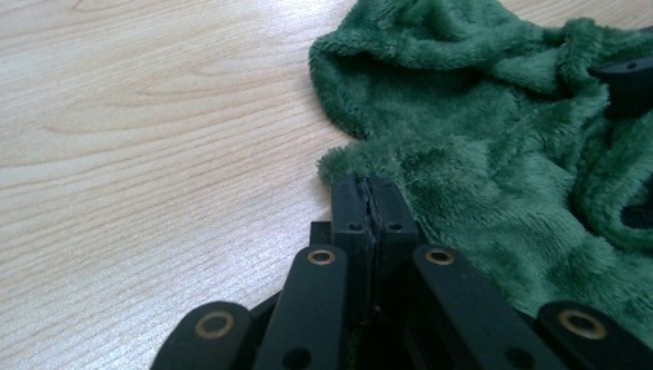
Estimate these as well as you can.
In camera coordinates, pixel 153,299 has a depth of 97 millimetres.
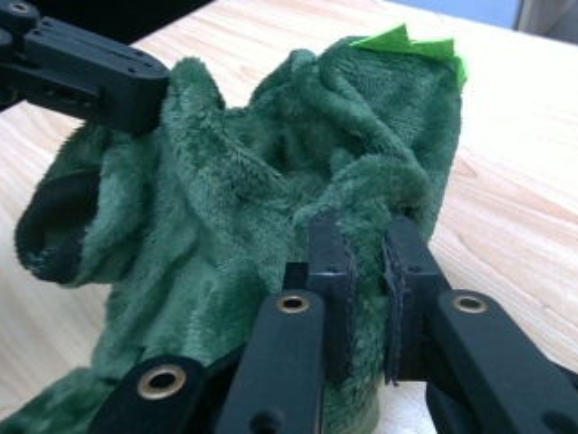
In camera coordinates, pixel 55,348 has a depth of 229 millimetres.
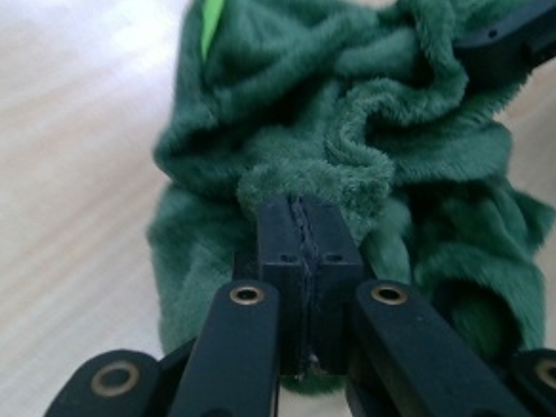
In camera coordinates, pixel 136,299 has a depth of 175 millimetres.
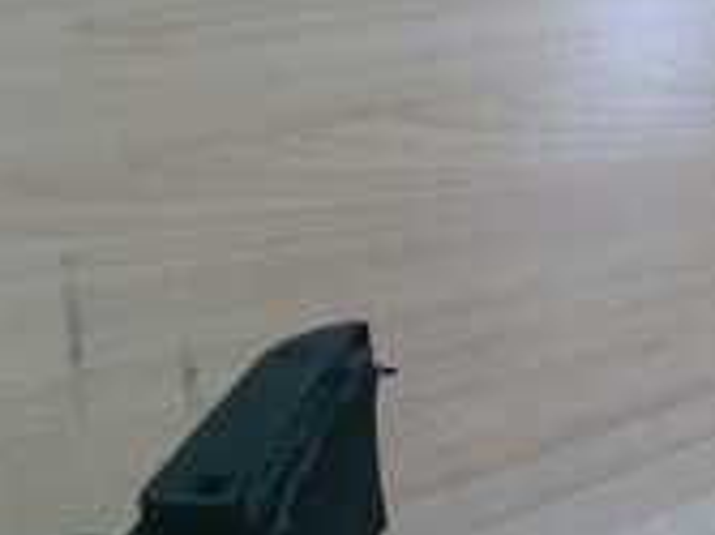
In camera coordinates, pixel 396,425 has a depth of 189 millimetres.
